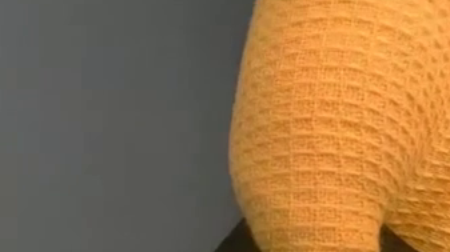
Q1. For alignment with the towel at x=421, y=106, would you move the gripper left or right?
A1. right

